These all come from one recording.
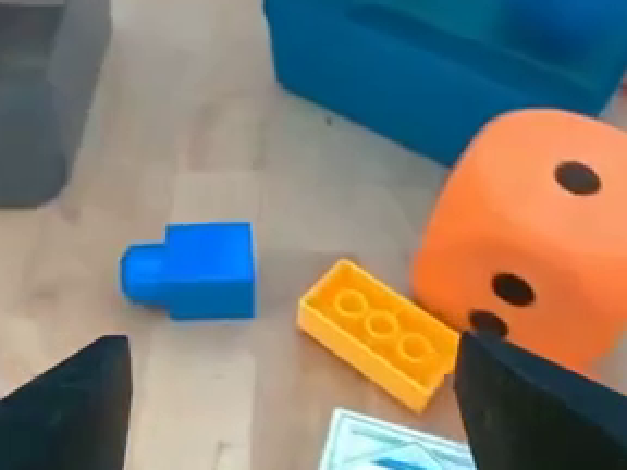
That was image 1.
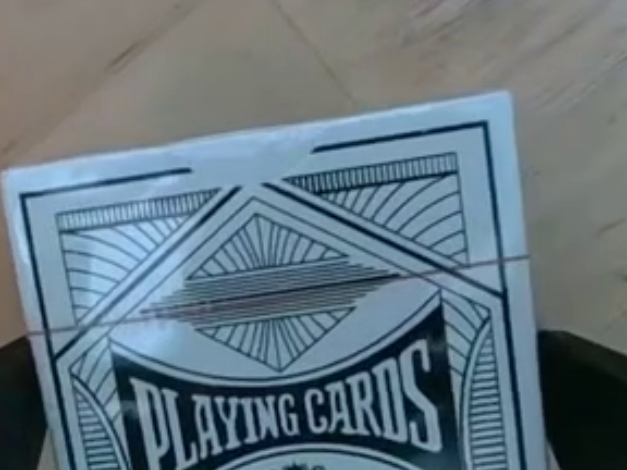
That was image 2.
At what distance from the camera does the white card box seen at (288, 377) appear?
0.089 metres.

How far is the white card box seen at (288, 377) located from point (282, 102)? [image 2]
0.040 metres.

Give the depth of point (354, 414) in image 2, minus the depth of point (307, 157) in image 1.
-0.296 metres.

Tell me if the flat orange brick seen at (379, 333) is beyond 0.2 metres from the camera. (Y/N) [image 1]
Y.

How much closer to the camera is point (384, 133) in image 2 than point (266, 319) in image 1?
0.235 metres.

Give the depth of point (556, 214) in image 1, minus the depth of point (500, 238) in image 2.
0.175 metres.

